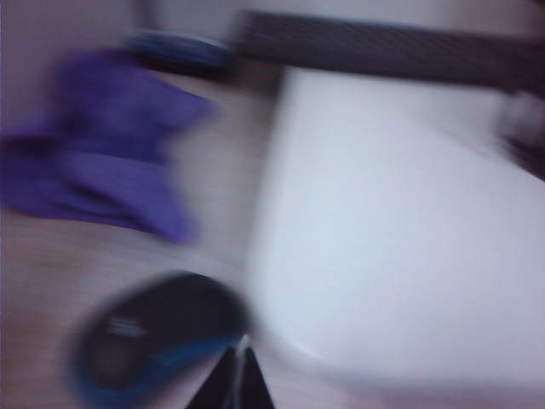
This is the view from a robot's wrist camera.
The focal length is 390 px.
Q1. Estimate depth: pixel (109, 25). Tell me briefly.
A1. It's roughly 459 mm from the lens.

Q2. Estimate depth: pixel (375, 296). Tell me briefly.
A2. It's roughly 201 mm from the lens.

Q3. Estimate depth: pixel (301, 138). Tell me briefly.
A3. It's roughly 314 mm from the lens.

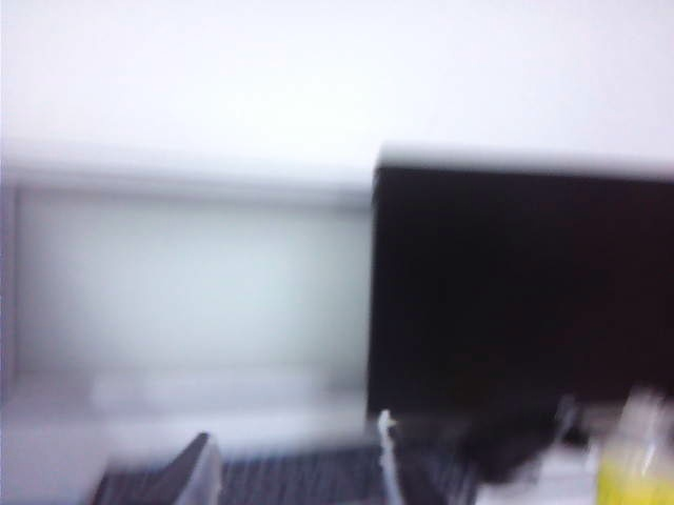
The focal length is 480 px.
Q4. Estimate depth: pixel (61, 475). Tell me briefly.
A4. It's roughly 594 mm from the lens.

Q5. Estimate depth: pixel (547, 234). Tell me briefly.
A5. It's roughly 620 mm from the lens.

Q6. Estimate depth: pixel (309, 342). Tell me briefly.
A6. It's roughly 673 mm from the lens.

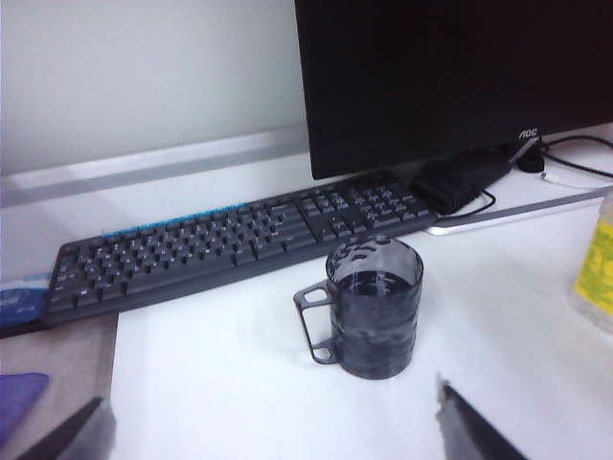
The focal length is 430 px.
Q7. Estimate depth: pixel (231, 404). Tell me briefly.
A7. It's roughly 360 mm from the lens.

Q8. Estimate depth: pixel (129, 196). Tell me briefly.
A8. It's roughly 547 mm from the lens.

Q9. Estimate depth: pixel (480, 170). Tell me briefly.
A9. It's roughly 598 mm from the lens.

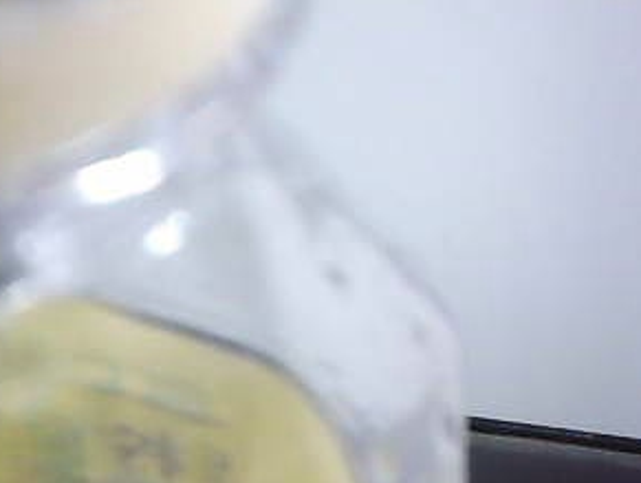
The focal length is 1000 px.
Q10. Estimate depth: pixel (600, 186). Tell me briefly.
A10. It's roughly 356 mm from the lens.

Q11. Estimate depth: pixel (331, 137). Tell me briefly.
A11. It's roughly 347 mm from the lens.

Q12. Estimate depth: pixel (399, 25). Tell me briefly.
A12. It's roughly 366 mm from the lens.

